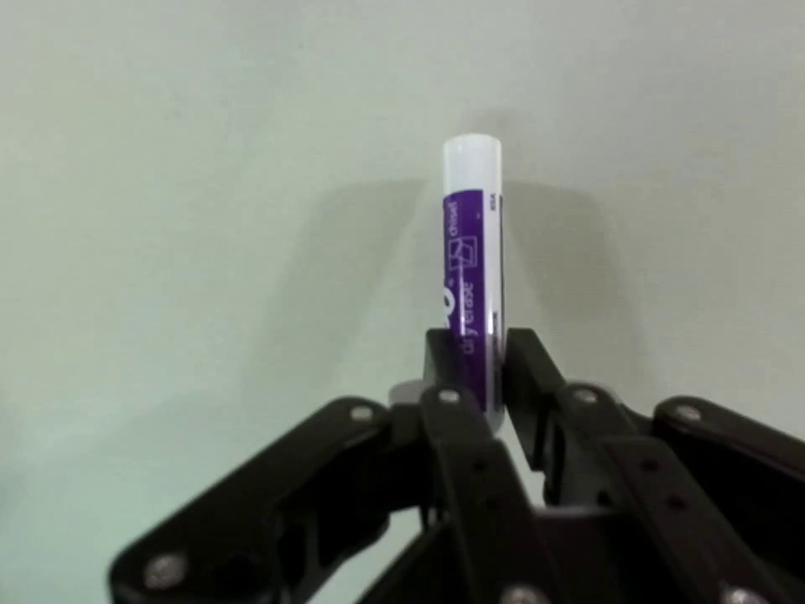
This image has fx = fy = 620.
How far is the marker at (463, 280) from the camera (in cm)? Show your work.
Actual span: about 1.6 cm
Endpoints: (443, 281), (502, 280)
Span in the image = sqrt((502 - 443)^2 + (281 - 280)^2) = 59 px
Distance from the camera = focal length * actual span / span in the image = 620 * 1.6 / 59 = 16.8 cm
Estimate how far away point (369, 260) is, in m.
0.21
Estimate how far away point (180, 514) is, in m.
0.09
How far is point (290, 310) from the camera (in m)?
0.21
